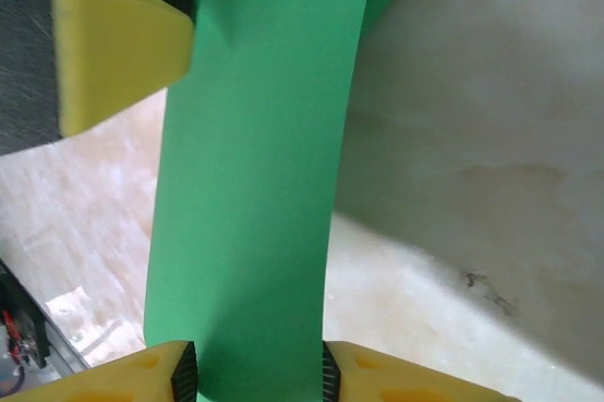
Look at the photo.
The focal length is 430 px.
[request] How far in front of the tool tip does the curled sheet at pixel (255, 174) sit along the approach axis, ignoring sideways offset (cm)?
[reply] ~2.2 centimeters.
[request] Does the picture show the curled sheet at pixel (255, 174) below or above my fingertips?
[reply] Above.
